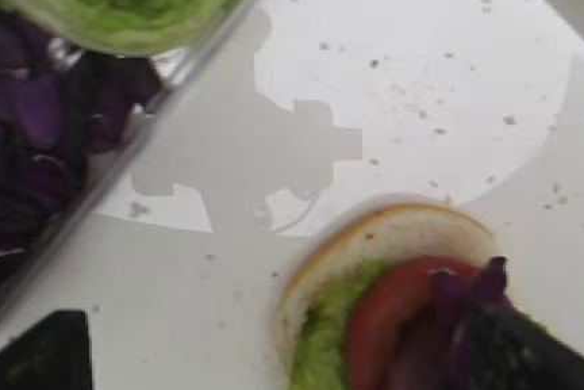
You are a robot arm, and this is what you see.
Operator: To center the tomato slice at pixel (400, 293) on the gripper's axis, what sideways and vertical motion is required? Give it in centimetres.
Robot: right: 3.9 and down: 3.3
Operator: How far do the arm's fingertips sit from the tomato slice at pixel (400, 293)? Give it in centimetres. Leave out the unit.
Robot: 9.5
